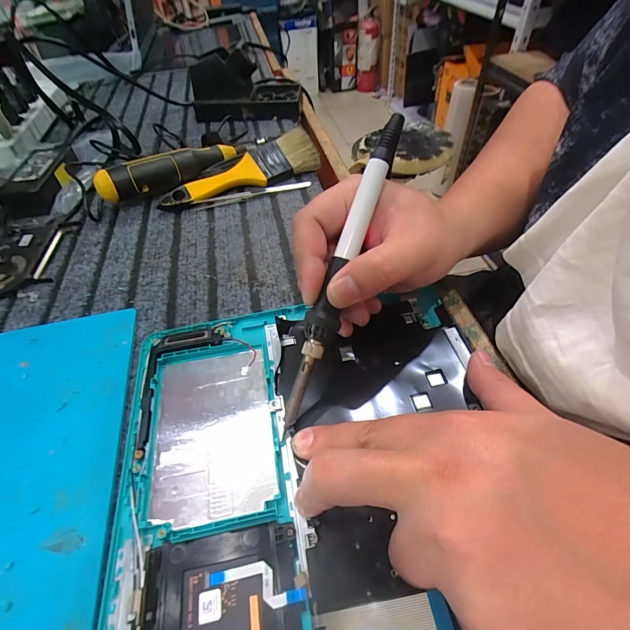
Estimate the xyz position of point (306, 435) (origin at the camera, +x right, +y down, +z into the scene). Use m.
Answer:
(-0.005, 0.071, 0.208)

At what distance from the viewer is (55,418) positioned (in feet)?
0.765

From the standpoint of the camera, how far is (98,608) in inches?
6.71

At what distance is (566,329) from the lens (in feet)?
0.664

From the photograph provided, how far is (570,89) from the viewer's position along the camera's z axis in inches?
11.59

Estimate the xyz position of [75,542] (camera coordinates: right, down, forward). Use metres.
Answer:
(-0.127, 0.120, 0.187)

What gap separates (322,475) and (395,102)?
9.180 ft

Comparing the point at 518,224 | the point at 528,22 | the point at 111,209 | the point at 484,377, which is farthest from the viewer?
the point at 528,22

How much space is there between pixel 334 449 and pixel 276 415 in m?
0.082

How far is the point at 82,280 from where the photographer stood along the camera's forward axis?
0.325 metres

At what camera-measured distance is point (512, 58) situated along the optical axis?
47.31 inches

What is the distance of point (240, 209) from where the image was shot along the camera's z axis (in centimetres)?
38.4

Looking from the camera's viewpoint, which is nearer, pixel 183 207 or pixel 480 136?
pixel 183 207

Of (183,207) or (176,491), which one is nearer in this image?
(176,491)

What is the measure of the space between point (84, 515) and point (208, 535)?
0.072 meters

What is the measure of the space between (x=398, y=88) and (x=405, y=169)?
1.729 m

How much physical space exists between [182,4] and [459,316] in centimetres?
182.8

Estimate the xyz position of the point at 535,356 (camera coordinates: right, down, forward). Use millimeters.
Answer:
(133, 25, 212)

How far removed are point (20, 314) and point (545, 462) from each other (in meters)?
0.380

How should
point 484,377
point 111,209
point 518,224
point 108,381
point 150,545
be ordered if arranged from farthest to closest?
point 111,209
point 518,224
point 108,381
point 484,377
point 150,545

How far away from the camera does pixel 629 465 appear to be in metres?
0.124

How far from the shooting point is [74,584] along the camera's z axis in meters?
0.175

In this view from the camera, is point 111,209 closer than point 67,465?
No
